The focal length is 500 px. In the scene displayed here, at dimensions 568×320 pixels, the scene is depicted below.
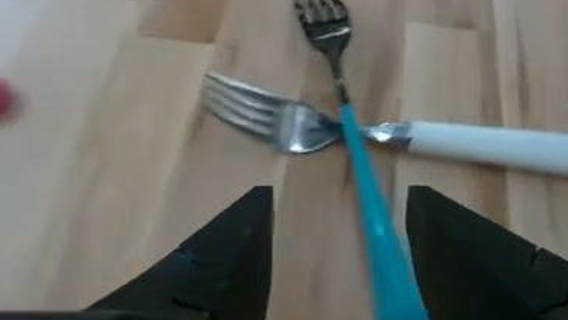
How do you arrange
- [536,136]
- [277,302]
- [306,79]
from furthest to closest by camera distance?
[306,79] > [536,136] > [277,302]

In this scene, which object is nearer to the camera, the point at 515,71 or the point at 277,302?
the point at 277,302

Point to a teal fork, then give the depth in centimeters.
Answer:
(363,183), 19.2 centimeters

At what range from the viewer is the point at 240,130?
21.0 cm

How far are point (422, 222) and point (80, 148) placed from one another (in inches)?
6.21

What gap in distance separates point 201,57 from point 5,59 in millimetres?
90

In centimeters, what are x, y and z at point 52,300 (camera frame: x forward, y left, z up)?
(17.8, 8.0, -4.8)

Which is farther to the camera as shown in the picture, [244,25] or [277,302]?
[244,25]

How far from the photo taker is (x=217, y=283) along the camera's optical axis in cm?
6.4

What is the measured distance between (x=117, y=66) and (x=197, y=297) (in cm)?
18.7

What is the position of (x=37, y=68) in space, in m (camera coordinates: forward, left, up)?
(0.226, 0.112, 0.042)

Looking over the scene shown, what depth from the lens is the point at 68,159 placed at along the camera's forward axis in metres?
0.204

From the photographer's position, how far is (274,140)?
207 mm

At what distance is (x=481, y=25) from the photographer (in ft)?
0.777

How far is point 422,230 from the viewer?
0.311ft

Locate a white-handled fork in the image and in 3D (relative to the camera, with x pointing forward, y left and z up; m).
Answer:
(421, 134), at (0.200, -0.056, 0.010)

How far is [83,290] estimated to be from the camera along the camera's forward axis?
7.08 inches

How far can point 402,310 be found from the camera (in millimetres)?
173
